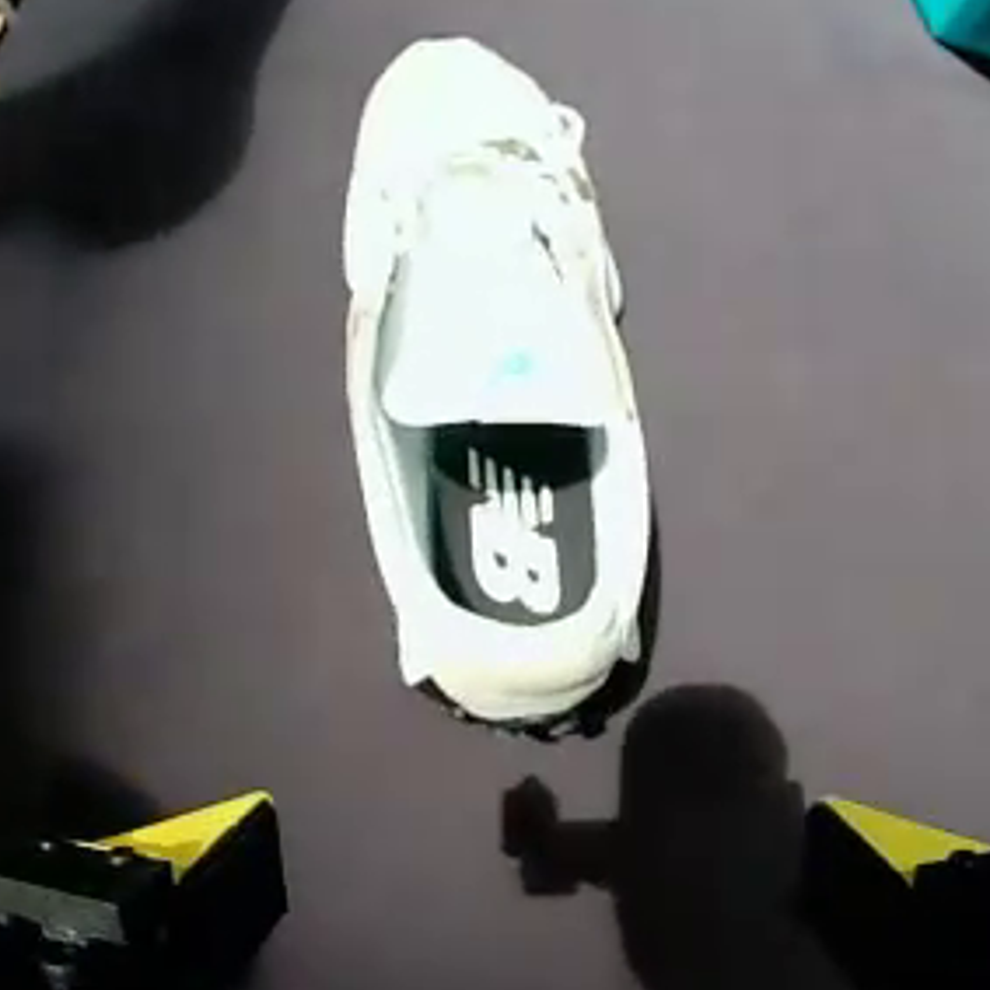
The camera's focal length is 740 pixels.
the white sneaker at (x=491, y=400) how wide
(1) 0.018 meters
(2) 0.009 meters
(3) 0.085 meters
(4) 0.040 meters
3
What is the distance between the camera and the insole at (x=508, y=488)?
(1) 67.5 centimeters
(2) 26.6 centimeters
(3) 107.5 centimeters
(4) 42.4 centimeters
2
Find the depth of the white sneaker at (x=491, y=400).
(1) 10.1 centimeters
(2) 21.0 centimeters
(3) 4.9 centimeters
2
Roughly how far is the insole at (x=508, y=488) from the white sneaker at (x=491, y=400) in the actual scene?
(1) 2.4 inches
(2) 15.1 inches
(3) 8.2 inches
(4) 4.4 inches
1
